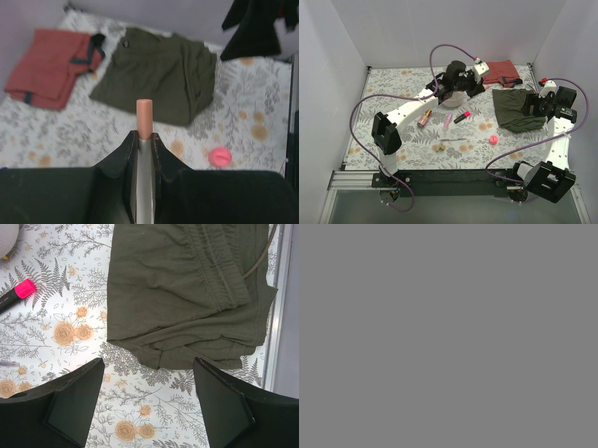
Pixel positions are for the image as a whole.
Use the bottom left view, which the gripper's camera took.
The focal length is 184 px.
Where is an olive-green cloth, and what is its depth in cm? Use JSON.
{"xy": [187, 294], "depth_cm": 29.4}
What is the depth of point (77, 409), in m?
0.097
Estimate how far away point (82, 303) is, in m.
0.350
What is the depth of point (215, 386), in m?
0.099
